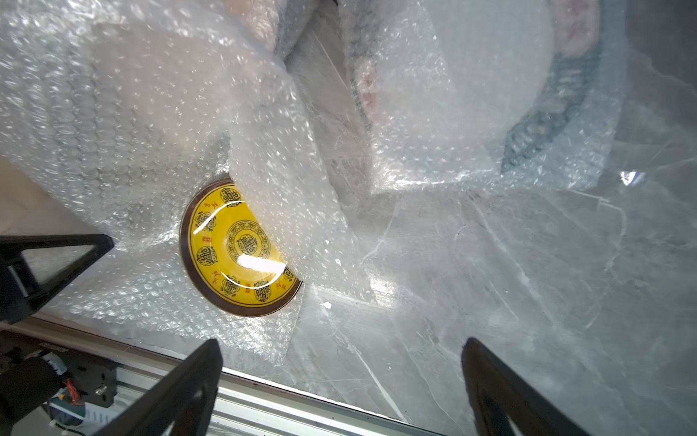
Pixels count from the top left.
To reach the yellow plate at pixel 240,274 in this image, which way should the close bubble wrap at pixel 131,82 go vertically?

Down.

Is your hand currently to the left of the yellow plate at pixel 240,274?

No.

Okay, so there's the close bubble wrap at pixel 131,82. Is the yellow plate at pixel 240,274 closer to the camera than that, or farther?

Farther.

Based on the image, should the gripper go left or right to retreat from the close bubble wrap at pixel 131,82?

Right.

